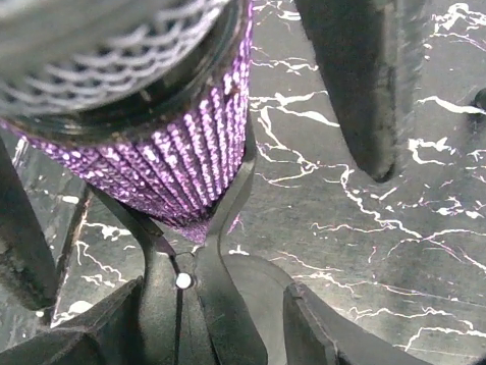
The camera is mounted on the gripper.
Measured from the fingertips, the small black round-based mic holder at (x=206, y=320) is 2.1cm away.
